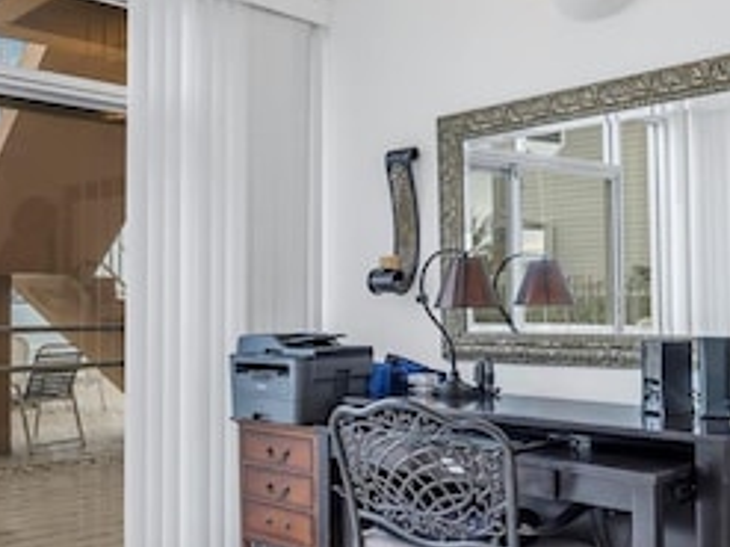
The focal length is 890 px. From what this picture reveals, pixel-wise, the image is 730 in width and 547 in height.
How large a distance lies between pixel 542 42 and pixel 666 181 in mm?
690

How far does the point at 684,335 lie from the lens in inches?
122

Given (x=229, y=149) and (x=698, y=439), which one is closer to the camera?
(x=698, y=439)

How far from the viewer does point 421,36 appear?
376cm

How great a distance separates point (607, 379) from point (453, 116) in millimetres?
1137

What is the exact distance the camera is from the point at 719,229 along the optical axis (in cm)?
304

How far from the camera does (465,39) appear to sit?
11.9ft

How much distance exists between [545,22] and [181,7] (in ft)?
4.39

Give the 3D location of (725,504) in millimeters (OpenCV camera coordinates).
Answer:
(878, 589, 2503)

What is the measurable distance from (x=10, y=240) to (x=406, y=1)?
190cm

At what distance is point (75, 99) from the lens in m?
3.27

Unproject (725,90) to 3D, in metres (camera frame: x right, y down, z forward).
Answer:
(1.05, -0.56, 3.03)

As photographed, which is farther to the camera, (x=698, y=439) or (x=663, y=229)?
(x=663, y=229)

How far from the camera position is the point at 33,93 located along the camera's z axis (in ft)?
10.3

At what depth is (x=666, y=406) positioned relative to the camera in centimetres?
276

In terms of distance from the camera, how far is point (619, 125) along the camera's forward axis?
10.7 feet

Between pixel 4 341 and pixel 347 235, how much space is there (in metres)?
1.59

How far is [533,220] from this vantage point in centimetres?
344

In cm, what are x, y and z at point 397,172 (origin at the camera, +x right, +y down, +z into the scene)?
(10, -41, 376)

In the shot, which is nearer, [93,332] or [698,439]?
[698,439]

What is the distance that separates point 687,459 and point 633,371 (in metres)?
0.63
